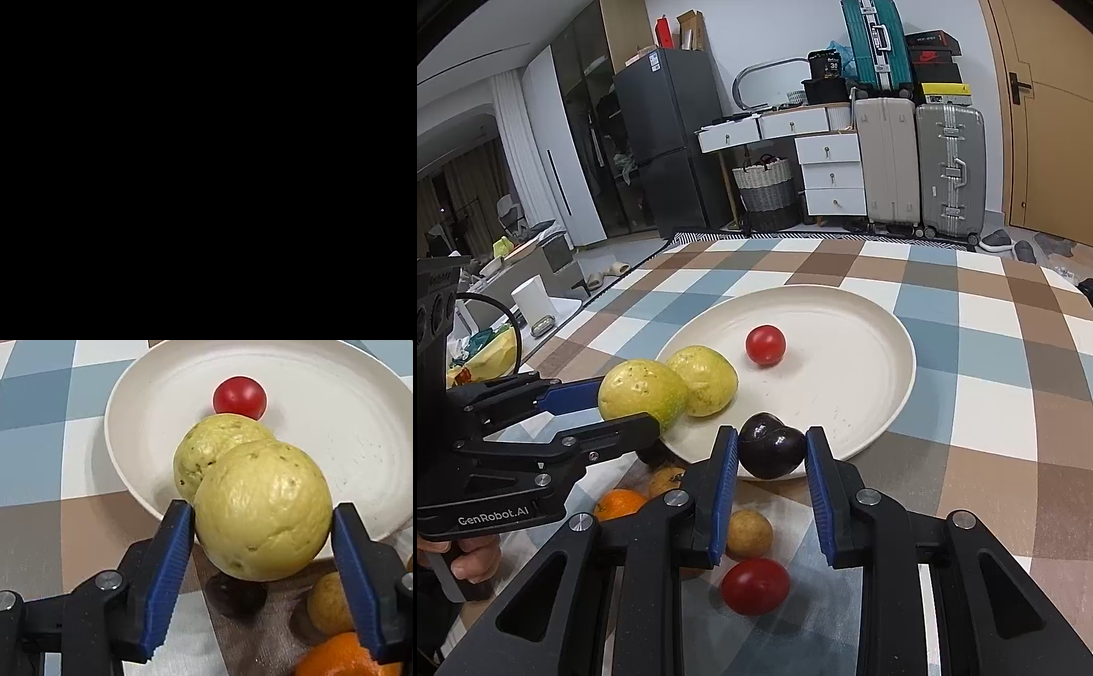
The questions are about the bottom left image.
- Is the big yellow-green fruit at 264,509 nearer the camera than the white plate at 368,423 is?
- yep
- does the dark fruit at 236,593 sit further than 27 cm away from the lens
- nope
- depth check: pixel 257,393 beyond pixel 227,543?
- yep
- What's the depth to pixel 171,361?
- 25.0 cm
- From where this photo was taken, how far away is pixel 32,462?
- 22.2 cm
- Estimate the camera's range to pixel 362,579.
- 8.5 cm
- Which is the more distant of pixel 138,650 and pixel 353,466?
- pixel 353,466
